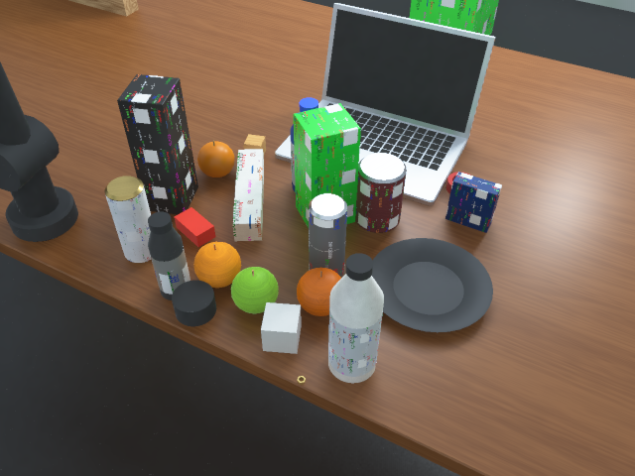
[INFO] the spot at (x=367, y=258) z distance from camera: 0.678 m
[INFO] the box at (x=249, y=195) z distance from camera: 0.988 m
[INFO] the spot at (x=389, y=223) z distance from camera: 0.967 m
[INFO] the cube at (x=281, y=327) z distance from camera: 0.791 m
[INFO] the bottle at (x=355, y=321) z distance from camera: 0.696 m
[INFO] the block at (x=194, y=226) z distance from camera: 0.957 m
[INFO] nearest to cam (the spot at (x=463, y=292)|the spot at (x=517, y=209)): the spot at (x=463, y=292)
